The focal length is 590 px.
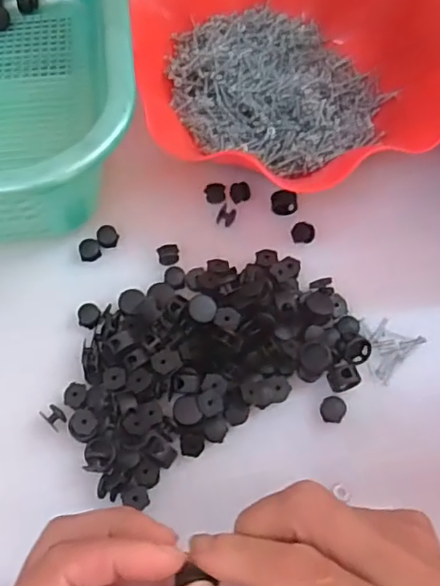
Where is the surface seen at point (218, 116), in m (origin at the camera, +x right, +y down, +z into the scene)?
(-0.002, -0.118, 0.390)

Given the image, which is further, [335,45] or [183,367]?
[335,45]

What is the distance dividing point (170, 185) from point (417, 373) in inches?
7.51

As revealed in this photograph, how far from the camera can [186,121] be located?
0.388 m

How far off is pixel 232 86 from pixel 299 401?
0.211 meters

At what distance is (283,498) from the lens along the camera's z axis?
0.722ft

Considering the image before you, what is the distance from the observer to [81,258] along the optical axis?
0.365 meters

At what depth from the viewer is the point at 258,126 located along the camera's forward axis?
39.0 cm

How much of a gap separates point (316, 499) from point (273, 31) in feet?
1.112

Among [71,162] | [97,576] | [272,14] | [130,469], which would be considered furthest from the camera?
[272,14]

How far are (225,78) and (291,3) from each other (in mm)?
99

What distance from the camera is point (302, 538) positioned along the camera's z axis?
213mm

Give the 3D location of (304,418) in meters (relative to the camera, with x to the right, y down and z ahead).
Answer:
(0.046, 0.070, 0.333)

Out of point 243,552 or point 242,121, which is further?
point 242,121

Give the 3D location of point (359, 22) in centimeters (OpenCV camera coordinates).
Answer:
(10.0, -19.4, 42.7)

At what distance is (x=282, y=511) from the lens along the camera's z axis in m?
0.219

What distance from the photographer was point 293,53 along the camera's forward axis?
426 mm

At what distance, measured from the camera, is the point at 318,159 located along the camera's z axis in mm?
370

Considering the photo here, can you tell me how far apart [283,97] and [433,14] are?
108 mm

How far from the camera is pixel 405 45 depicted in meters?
0.405

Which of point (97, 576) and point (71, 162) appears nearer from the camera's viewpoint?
point (97, 576)

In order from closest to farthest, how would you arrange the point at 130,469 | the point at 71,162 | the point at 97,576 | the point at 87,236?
1. the point at 97,576
2. the point at 71,162
3. the point at 130,469
4. the point at 87,236

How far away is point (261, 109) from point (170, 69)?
0.072m
